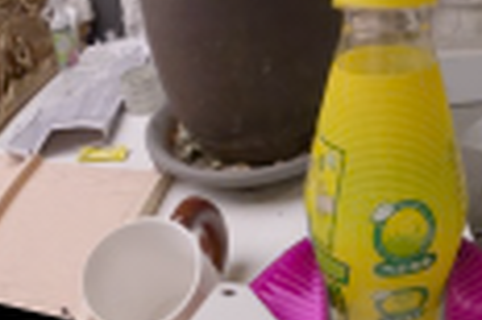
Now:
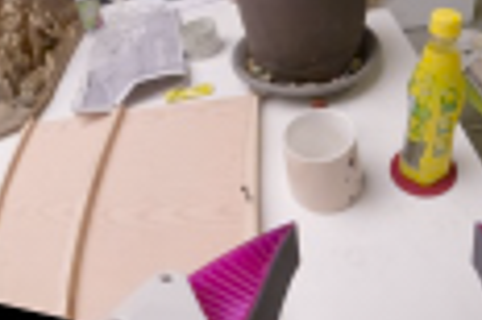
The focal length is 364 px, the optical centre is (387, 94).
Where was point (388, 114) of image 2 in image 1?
hidden
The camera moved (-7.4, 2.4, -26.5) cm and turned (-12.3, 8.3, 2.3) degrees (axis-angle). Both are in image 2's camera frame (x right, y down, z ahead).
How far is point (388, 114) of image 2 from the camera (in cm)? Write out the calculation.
Match in image 1: hidden, so can't triangulate
Depth by eye ≈ 57.1 cm
